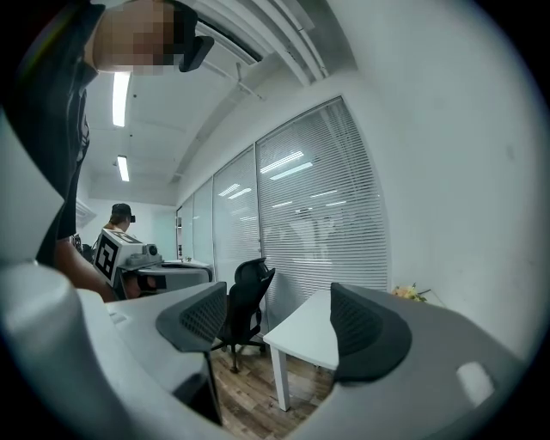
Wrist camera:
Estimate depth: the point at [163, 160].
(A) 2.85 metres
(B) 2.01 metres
A
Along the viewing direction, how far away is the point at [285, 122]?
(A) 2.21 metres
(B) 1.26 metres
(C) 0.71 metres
B
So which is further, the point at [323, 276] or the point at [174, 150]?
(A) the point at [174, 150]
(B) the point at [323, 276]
A
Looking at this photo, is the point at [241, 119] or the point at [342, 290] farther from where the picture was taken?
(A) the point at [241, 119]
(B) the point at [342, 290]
A
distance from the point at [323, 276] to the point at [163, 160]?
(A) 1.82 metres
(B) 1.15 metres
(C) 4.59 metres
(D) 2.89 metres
C
